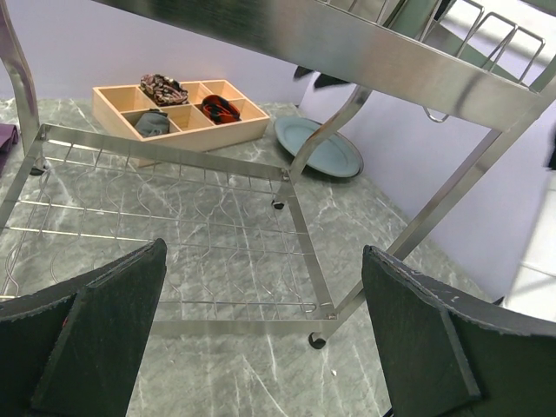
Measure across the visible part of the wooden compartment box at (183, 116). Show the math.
Real span ≈ 33.2 cm
Endpoints: (99, 121), (263, 112)
Span in the image = √((263 − 99)² + (121 − 112)²) = 164 px
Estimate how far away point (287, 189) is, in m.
0.601
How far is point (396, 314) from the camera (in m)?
0.106
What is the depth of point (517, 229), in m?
0.641
